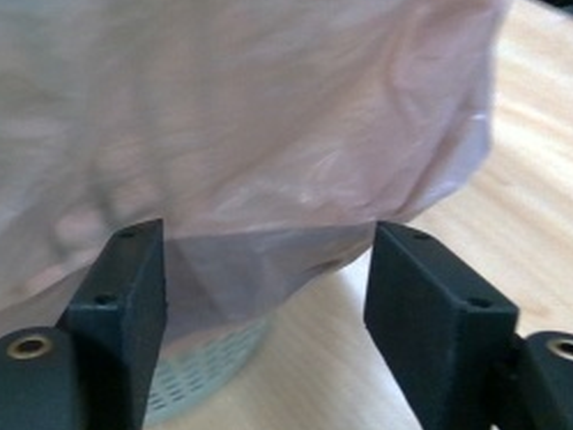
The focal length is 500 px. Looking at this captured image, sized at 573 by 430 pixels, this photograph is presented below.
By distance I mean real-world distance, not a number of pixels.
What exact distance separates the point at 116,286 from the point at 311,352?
0.22 m

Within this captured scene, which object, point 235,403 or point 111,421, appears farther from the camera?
point 235,403

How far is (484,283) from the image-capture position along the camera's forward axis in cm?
8.6

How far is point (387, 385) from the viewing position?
269 millimetres

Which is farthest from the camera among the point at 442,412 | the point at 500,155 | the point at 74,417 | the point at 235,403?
the point at 500,155

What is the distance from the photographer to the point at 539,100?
1.326 feet

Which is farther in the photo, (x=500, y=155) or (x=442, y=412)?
(x=500, y=155)

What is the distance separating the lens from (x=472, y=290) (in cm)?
8.3

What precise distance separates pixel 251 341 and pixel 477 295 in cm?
21.1

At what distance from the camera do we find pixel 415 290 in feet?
0.30

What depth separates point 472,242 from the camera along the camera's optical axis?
1.066 ft

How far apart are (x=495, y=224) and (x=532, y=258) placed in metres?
0.03

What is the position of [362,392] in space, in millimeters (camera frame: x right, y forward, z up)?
(39, 266, -93)

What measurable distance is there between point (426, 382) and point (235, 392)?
19.7cm

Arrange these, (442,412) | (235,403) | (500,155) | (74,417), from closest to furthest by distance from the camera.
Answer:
1. (74,417)
2. (442,412)
3. (235,403)
4. (500,155)

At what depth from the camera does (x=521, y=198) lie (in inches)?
13.66

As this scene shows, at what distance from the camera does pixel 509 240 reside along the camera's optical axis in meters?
0.33

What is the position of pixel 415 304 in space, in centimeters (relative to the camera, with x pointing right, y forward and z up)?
(2.2, 9.1, -1.6)

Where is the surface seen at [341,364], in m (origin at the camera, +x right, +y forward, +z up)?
(0.029, 0.275, -0.082)

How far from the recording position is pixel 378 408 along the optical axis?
10.29 inches

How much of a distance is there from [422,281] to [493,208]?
0.28 meters

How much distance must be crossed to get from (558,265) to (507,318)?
0.883 feet

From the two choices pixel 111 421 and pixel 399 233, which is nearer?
pixel 111 421
